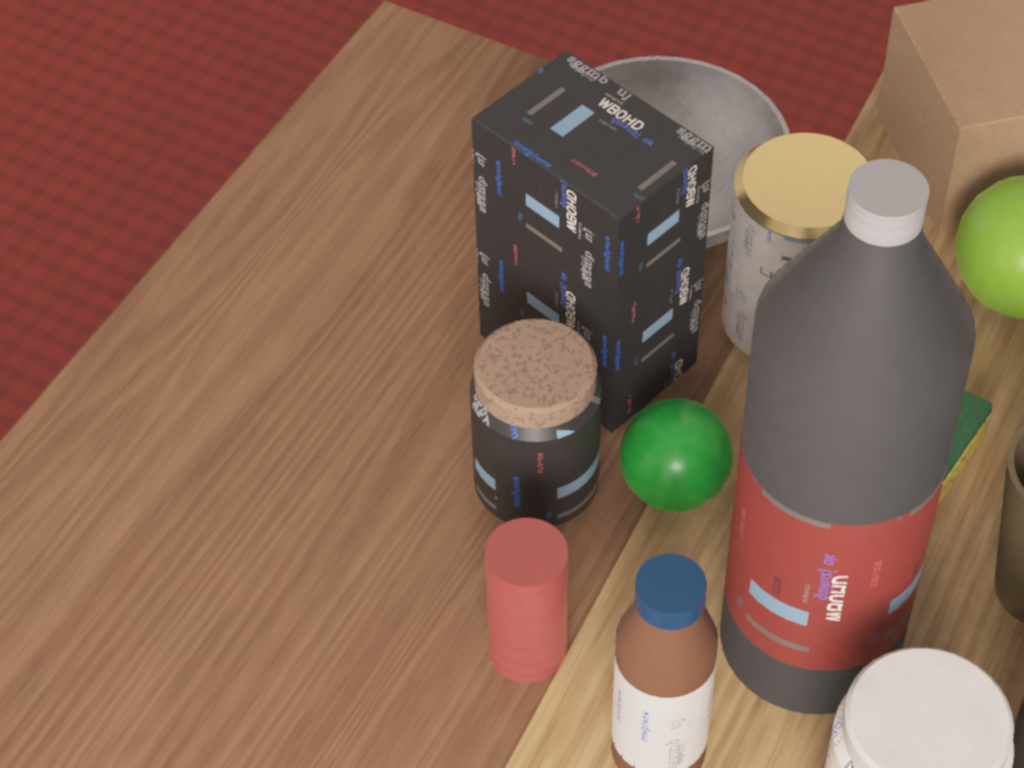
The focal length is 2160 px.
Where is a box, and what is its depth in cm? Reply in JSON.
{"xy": [594, 225], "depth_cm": 101.9}
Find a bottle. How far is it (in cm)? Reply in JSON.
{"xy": [843, 446], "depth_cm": 85.7}
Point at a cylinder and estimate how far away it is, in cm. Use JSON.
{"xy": [527, 599], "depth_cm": 97.8}
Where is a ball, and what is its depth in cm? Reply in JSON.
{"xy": [676, 455], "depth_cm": 105.1}
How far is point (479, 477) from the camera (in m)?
1.080
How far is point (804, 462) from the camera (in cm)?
87.5
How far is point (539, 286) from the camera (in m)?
1.092
